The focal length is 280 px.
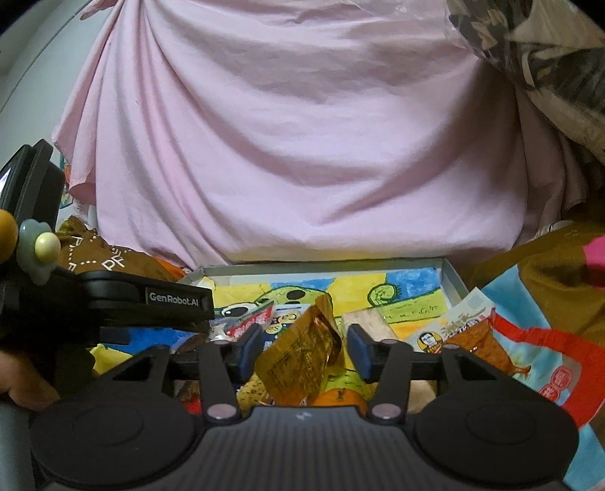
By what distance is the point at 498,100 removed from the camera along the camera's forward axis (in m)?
0.30

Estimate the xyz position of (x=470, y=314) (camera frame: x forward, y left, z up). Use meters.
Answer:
(0.183, -0.125, -0.039)

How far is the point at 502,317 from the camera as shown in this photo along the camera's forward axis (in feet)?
0.48

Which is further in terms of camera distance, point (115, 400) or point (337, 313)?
point (337, 313)

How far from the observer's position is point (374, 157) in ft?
1.09

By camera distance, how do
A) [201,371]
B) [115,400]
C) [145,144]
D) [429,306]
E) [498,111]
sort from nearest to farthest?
[115,400] < [201,371] < [429,306] < [498,111] < [145,144]

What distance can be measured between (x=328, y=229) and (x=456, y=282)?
0.17 meters

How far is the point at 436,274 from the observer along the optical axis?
31.6 centimetres

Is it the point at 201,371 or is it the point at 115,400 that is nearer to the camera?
the point at 115,400

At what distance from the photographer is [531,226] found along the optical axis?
277 millimetres

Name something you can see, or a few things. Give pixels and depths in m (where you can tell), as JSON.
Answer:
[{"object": "crumpled gold packet", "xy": [302, 357]}, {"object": "pale bar packet", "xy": [368, 321]}, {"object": "large red-and-blue snack bag", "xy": [510, 348], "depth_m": 0.116}]

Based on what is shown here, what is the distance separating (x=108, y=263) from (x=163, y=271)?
86mm

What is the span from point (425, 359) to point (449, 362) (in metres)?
0.01

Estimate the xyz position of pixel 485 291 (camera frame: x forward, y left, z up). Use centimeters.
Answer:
(24.2, -18.3, -3.0)

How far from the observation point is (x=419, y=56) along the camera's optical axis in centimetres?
31.7

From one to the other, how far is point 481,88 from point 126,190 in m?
0.62

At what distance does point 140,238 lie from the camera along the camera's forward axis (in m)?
0.43

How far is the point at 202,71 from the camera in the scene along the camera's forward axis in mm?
383
